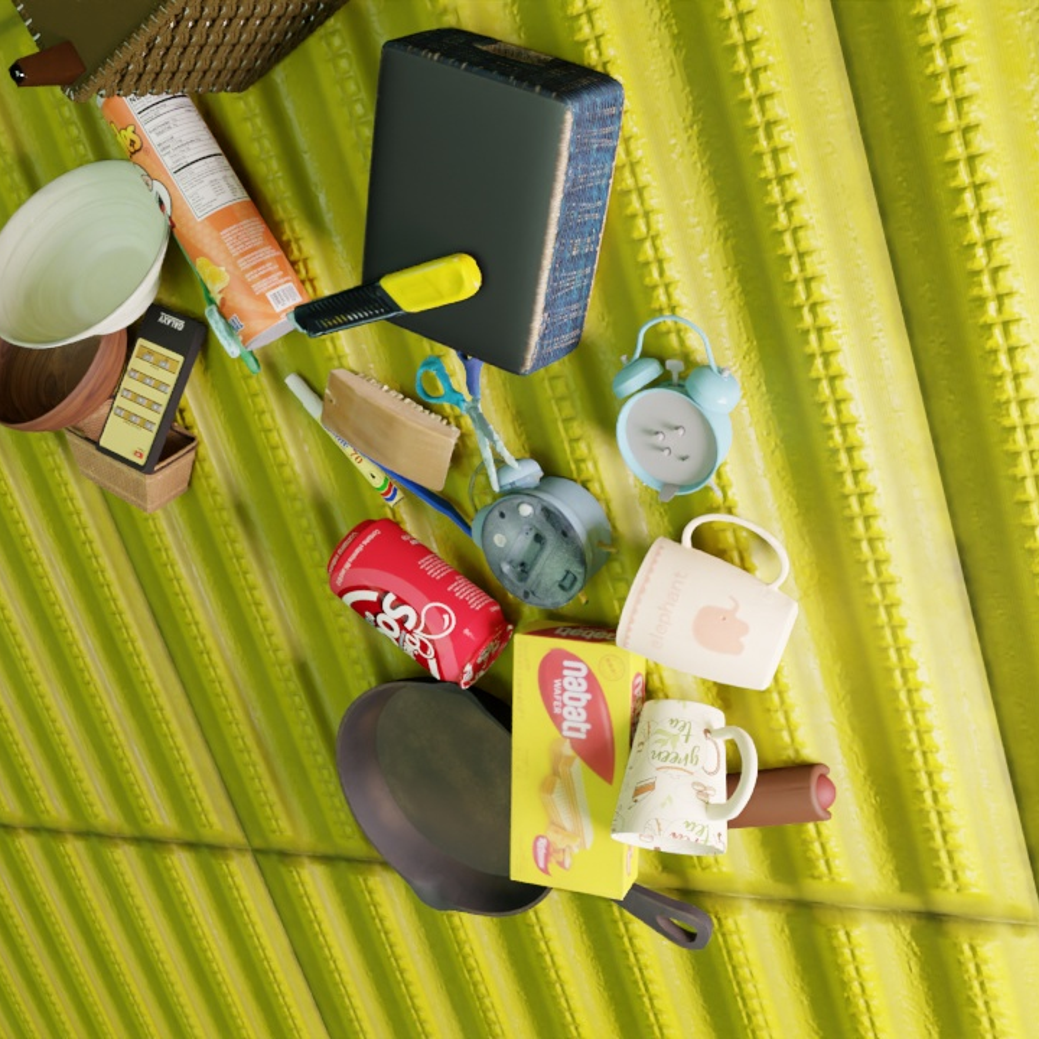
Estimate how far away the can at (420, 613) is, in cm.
103.5
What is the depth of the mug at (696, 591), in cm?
88.6
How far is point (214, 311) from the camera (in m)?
1.021
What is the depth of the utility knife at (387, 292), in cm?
87.8
